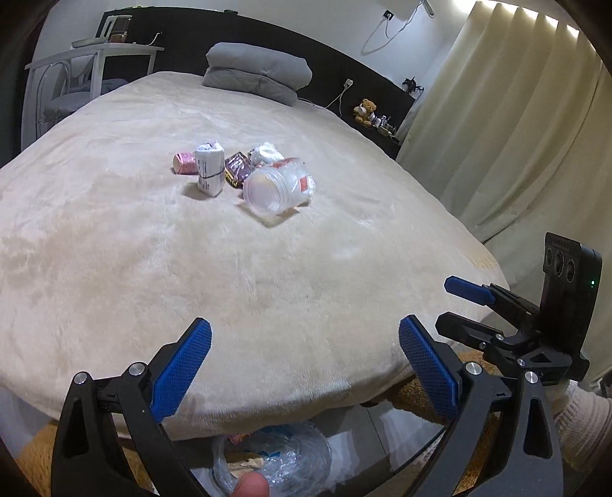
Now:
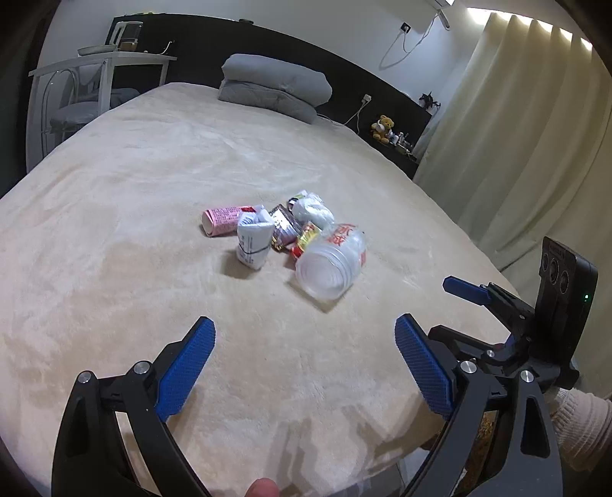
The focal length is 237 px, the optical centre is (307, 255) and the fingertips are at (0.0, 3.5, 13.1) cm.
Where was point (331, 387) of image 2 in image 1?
[264, 284]
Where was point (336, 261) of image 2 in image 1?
[273, 178]
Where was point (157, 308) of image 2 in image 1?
[127, 210]
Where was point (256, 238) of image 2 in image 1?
[209, 163]
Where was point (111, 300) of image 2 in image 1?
[93, 206]
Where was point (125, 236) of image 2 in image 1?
[111, 172]
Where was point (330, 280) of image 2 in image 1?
[270, 197]
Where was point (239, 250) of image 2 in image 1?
[199, 180]
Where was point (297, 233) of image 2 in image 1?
[251, 171]
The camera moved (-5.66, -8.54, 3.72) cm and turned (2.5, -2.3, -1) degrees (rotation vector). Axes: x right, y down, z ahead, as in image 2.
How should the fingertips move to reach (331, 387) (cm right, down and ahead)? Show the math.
Same point in image 1: (264, 284)
Lens distortion: too large to triangulate
Depth by eye ≈ 19.8 cm
Right of the camera ≈ 2.3 cm
Down from the camera ≈ 12.5 cm
Offset = (right, down, depth) − fingertips = (2.3, 12.5, 19.8) − (0.0, 3.5, 13.1) = (2.3, 9.0, 6.7) cm
Is that point where the fingertips would close? no
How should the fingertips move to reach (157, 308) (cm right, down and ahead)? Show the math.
Same point in image 1: (127, 210)
Lens distortion: too large to triangulate
Depth by eye ≈ 16.6 cm
Right of the camera ≈ -12.5 cm
Down from the camera ≈ 4.5 cm
Offset = (right, down, depth) − fingertips = (-12.5, 4.5, 16.6) − (0.0, 3.5, 13.1) = (-12.5, 1.0, 3.5) cm
Is that point where the fingertips would close? no
